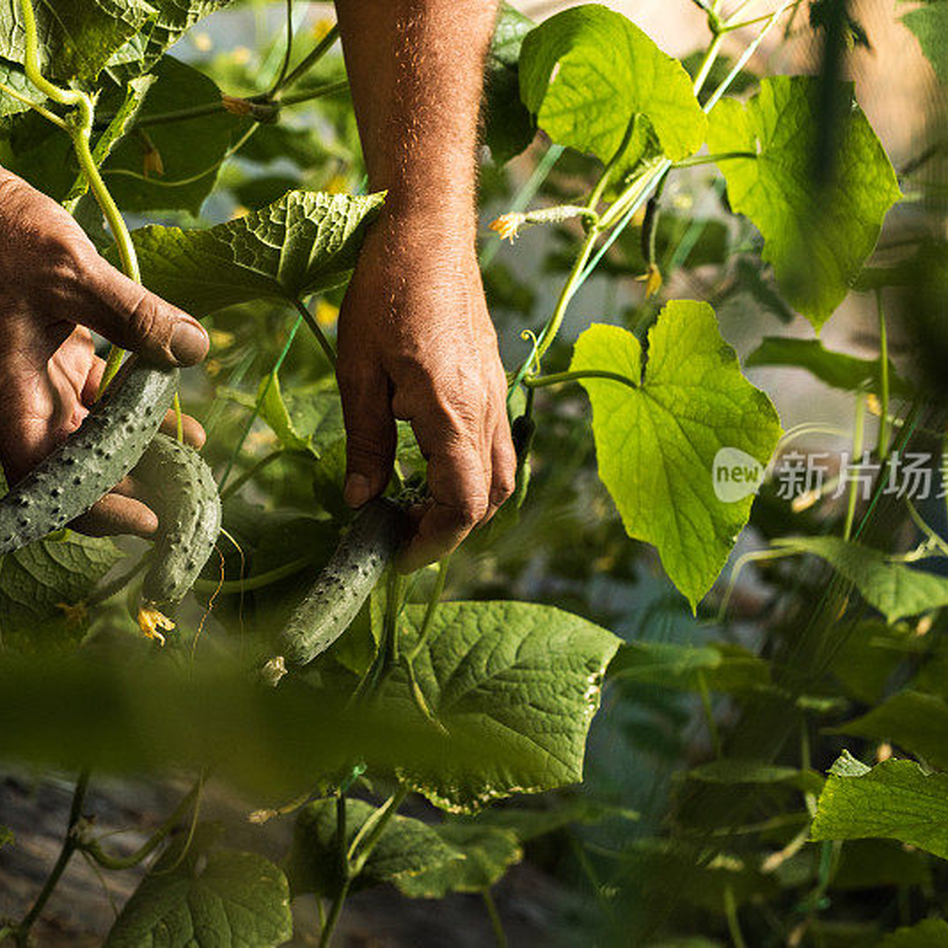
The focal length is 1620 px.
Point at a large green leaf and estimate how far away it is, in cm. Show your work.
Position in the image: (675, 435)
Opposite edges: (664, 308), (700, 599)
Size in the image = √((700 - 664)² + (599 - 308)²) = 293 px
Physical size ≈ 15.8 cm
Depth = focal length · physical size / size in the image = 1620 · 15.8 / 293 = 87.4 cm
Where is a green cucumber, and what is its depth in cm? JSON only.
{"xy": [79, 466], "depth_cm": 61.4}
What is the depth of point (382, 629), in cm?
85.5
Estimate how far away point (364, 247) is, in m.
0.76
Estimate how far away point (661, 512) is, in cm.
88.8
